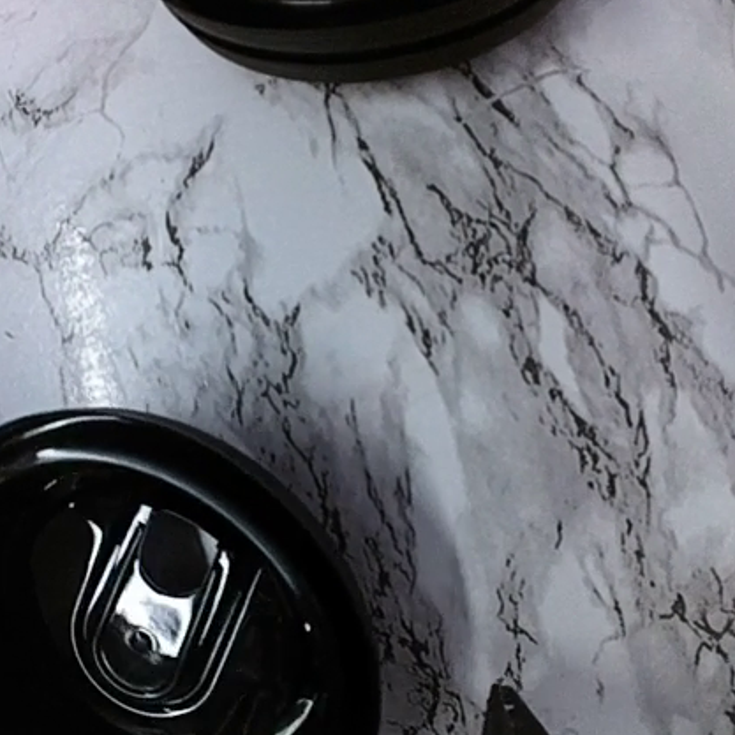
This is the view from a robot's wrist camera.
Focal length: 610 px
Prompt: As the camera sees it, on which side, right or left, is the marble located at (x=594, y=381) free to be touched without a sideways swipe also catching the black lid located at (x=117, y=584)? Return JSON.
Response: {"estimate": "right"}

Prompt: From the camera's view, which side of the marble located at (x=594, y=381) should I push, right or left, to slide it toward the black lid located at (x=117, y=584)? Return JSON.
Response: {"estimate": "right"}

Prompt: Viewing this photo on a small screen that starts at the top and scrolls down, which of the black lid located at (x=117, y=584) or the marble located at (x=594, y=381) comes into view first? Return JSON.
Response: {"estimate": "the marble"}

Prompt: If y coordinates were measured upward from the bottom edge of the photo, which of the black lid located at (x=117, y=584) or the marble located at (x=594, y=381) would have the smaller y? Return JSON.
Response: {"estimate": "the black lid"}

